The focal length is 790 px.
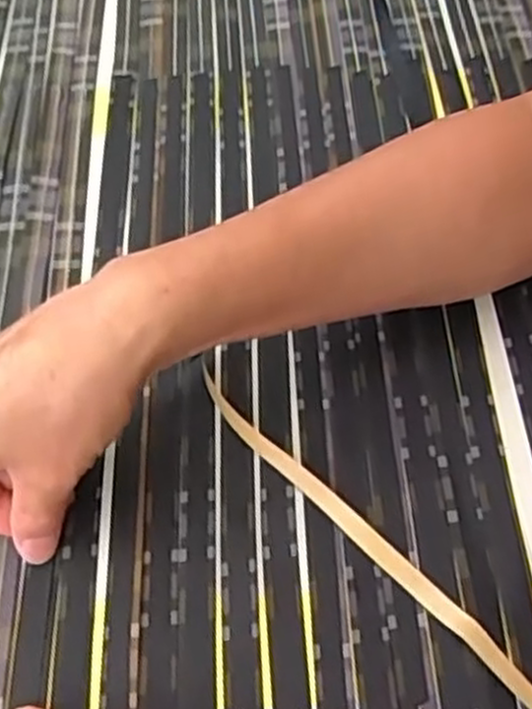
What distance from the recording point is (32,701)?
1.030 feet

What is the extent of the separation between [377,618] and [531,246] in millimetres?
184

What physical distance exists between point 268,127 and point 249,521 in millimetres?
251

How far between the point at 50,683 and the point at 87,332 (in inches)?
5.81

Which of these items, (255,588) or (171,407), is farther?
(171,407)

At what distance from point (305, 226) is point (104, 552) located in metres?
0.17

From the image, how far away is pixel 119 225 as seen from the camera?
45.6cm

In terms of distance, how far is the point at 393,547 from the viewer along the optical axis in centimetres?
34.3

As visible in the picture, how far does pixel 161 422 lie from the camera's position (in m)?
0.38

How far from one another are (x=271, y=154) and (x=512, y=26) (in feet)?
0.63

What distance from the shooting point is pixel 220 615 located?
1.084 ft

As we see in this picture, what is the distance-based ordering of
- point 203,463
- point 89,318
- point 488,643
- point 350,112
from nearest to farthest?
point 89,318
point 488,643
point 203,463
point 350,112

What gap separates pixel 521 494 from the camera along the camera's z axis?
1.173 ft

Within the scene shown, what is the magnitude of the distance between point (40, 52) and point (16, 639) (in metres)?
0.38

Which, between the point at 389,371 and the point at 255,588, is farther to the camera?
the point at 389,371

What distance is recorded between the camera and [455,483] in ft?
1.18

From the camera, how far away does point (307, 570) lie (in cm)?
34.1

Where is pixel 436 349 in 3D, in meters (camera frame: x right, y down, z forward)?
(0.086, -0.002, 0.399)

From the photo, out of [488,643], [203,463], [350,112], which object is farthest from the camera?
[350,112]

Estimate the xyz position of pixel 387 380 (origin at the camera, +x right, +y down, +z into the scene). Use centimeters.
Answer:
(6.0, 1.4, 39.1)

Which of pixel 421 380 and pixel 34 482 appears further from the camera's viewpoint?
pixel 421 380

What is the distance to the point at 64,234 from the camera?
0.45 meters

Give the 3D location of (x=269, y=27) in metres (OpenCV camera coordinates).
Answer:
(0.003, -0.216, 0.540)
